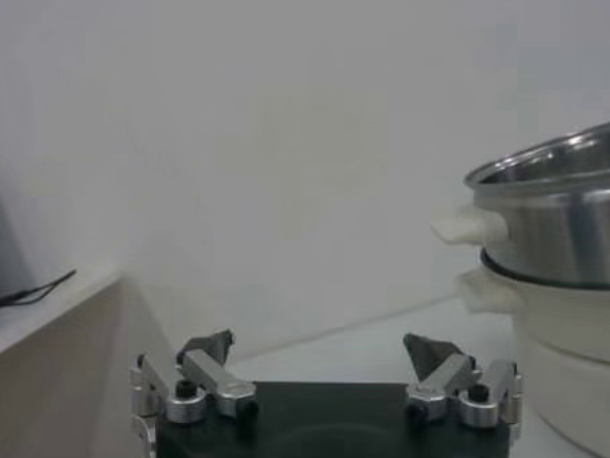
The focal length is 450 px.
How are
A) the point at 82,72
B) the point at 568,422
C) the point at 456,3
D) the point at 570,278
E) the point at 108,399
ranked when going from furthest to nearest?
1. the point at 108,399
2. the point at 82,72
3. the point at 456,3
4. the point at 568,422
5. the point at 570,278

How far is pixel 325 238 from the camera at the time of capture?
713 millimetres

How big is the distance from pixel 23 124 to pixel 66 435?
0.56 metres

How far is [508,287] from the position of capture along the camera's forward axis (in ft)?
1.16

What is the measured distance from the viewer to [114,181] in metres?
0.73

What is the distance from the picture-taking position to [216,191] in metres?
0.71

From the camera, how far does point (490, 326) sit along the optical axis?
58.5 cm

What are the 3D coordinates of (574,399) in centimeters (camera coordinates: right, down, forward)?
(20.3, 12.8, 33.2)

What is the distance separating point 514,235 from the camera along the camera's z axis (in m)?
0.33

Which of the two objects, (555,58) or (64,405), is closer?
(555,58)

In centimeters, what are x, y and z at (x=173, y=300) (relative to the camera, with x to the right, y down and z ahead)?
(-22.3, 12.1, 74.9)

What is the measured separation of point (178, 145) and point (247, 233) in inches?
7.00

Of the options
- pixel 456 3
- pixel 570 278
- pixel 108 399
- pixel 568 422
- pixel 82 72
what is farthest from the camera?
pixel 108 399

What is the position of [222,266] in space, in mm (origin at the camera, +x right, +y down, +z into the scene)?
(-137, 62, 733)

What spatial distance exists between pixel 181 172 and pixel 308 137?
212mm

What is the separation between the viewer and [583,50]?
2.105 ft

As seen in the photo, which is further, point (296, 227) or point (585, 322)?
point (296, 227)

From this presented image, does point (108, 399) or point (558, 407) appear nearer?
point (558, 407)

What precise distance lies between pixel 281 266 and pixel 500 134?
15.53 inches

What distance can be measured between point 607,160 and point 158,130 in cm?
60.9

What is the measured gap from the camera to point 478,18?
64.6cm

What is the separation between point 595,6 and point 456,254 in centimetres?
40.5

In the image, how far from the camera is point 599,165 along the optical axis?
461mm
